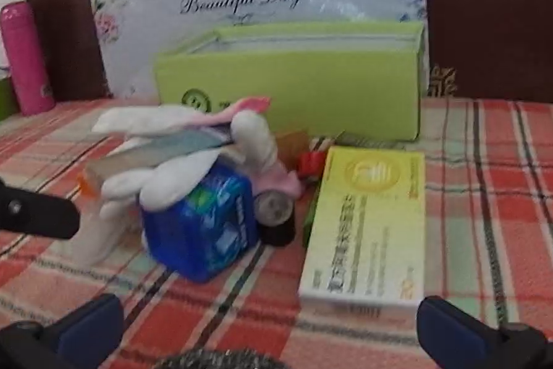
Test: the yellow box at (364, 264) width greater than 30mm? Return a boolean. True
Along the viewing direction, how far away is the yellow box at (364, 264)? Along the camera's viewing axis, the yellow box at (364, 264) is 9.6in out.
